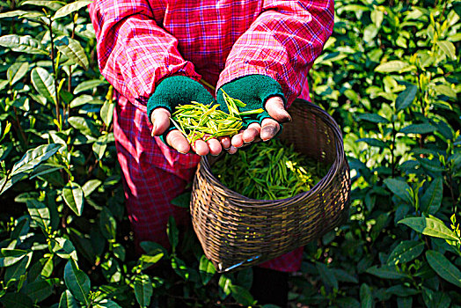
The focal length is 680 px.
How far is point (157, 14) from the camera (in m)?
1.186
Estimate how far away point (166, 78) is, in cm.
110.5
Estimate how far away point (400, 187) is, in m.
1.314
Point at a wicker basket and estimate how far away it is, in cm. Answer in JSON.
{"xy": [274, 219], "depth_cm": 113.9}
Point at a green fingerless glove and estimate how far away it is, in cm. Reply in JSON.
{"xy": [177, 96], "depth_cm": 110.1}
